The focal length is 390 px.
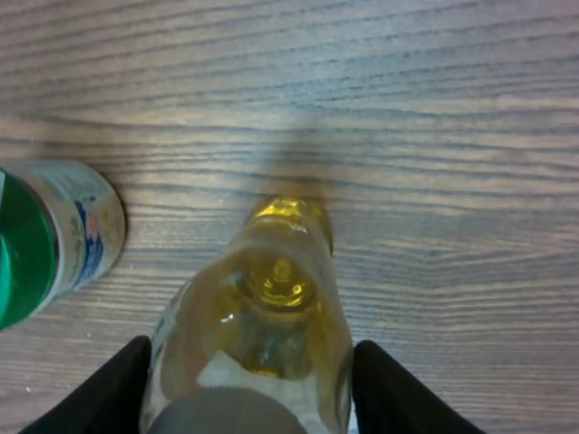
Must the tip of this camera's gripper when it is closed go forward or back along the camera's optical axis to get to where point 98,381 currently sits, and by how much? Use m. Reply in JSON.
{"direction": "back", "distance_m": 0.026}

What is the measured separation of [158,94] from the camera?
19.2 cm

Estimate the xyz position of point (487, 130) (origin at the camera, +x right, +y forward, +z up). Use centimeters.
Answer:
(9.2, 18.7, 4.0)

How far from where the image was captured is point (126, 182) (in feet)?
0.66

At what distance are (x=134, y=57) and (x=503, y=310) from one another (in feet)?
0.73

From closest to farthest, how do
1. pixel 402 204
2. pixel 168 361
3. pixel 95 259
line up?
pixel 168 361 < pixel 95 259 < pixel 402 204

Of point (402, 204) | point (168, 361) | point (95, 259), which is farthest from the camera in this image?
point (402, 204)

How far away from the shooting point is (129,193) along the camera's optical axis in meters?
0.20

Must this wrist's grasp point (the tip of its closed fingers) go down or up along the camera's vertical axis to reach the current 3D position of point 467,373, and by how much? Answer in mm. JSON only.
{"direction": "down", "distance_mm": 46}

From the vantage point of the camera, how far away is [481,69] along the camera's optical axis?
0.18 m

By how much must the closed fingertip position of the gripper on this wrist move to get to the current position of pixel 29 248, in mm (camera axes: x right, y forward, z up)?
(-84, 35, 23)

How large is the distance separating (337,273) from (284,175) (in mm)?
57

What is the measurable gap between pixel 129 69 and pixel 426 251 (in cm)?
17.4

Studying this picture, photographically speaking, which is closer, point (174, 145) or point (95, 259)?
point (95, 259)

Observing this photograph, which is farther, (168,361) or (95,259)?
(95,259)

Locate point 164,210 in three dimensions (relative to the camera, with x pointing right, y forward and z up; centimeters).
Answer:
(-6.6, 20.2, 0.3)

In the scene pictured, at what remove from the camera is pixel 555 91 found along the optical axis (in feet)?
0.60

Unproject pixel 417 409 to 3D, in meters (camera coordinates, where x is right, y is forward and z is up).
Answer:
(0.020, 0.064, -0.031)

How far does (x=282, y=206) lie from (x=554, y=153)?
0.420ft

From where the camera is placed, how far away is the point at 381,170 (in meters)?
0.19

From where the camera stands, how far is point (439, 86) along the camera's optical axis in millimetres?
185

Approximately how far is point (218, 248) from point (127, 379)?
13.3 cm

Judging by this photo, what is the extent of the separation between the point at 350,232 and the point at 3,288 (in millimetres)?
147

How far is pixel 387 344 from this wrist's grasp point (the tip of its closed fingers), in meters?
0.13

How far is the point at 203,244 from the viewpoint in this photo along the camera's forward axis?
204 millimetres

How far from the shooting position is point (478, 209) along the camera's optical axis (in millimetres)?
193
